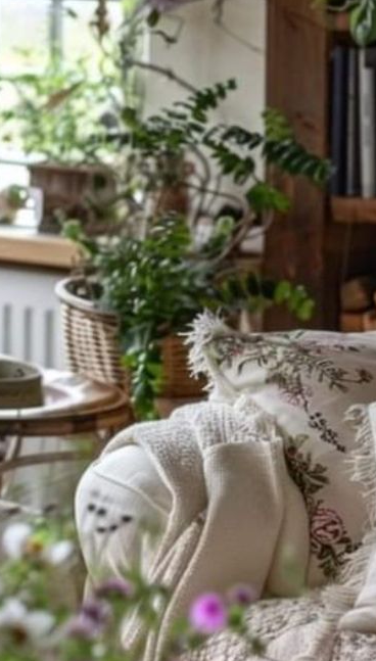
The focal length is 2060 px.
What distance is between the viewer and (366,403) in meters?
2.85

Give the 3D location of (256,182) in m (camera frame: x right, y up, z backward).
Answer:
(0.14, 0.30, -4.22)

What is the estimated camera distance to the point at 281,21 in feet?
13.6

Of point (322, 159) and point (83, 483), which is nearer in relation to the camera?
point (83, 483)

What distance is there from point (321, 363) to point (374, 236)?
1484 mm

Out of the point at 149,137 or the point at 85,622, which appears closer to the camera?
the point at 85,622

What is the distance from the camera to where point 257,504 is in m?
2.73

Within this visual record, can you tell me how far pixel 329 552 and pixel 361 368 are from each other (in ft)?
0.92

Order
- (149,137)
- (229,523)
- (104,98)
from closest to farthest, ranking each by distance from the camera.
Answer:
(229,523) < (149,137) < (104,98)

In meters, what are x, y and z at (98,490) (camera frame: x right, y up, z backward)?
(-0.12, -0.22, -2.77)

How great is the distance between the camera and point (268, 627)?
261 cm

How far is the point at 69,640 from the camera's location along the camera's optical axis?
4.61 ft

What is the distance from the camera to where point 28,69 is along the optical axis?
196 inches

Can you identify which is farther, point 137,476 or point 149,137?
point 149,137

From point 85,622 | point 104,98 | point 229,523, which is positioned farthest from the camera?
point 104,98

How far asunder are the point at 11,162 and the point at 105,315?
1.30 meters

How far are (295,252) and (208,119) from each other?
46 centimetres

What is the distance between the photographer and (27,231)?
4.78m

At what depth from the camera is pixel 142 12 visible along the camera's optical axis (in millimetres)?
4636

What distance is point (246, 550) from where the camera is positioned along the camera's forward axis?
2702 mm

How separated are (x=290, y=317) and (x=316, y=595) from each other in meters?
1.56

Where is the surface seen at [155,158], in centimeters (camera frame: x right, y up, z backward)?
(-7, 35, -424)

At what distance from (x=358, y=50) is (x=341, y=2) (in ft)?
0.38
